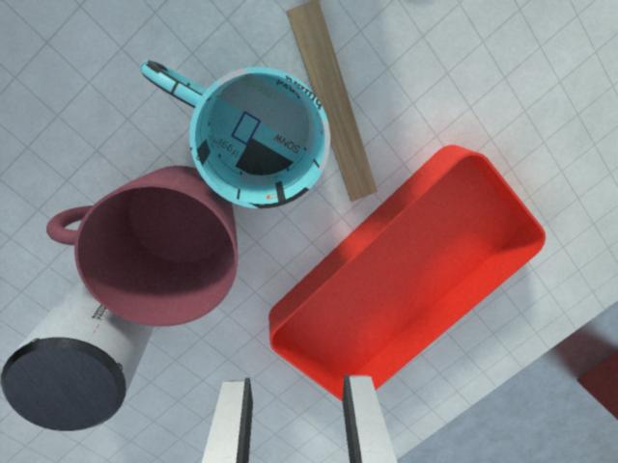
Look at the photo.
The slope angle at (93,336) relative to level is 90°.
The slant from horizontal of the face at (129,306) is 87°.
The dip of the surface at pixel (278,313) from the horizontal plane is 90°.
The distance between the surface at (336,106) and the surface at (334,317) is 0.194 m.
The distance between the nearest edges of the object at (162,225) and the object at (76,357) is 0.016 m.
